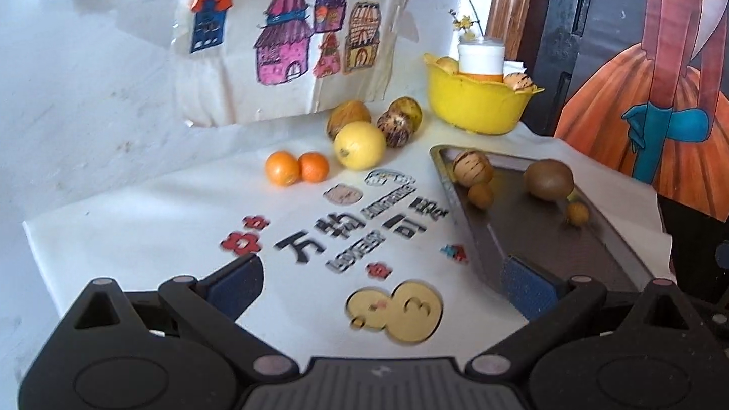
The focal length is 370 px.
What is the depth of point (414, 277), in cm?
27.3
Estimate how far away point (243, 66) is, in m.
0.361
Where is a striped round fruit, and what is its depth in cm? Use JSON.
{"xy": [472, 166], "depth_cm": 41.0}
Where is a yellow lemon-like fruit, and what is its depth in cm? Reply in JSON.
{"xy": [359, 145], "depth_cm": 39.5}
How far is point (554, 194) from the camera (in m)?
0.418
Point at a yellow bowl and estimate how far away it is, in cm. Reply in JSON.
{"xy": [480, 107], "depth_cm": 57.6}
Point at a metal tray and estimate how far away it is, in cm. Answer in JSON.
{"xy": [524, 227], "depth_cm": 37.2}
